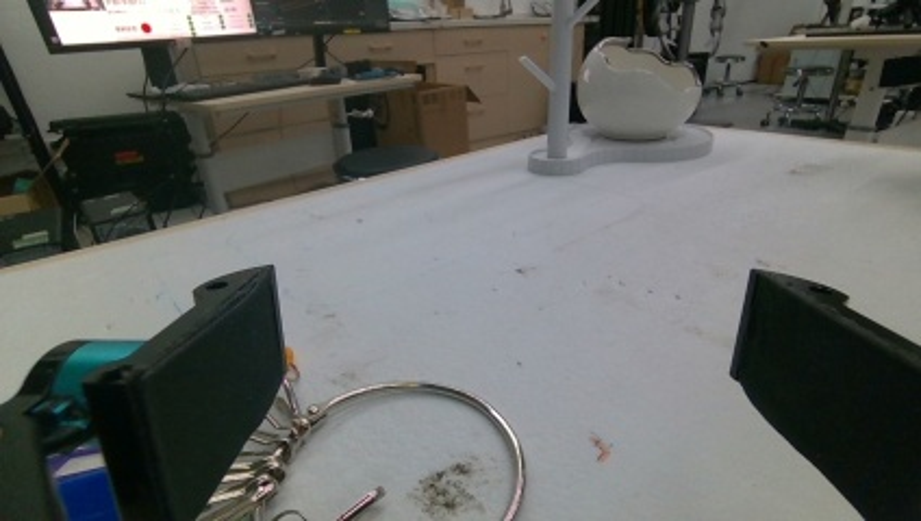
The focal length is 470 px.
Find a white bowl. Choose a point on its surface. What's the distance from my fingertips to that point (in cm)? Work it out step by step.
Where the fingertips would meet: at (500, 291), depth ~ 11.4 cm
White bowl: at (637, 92), depth ~ 48.9 cm
Ahead = object depth - fingertip depth = 48.9 - 11.4 = 37.5 cm
Right of the fingertips ~ 17.4 cm
Down from the fingertips ~ -18.3 cm
Distance = sqrt(ahead**2 + right**2 + down**2) = sqrt(37.5**2 + 17.4**2 + (-18.3)**2) = 45.2 cm
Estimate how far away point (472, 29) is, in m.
2.689
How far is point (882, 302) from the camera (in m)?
0.242
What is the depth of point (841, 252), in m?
0.294
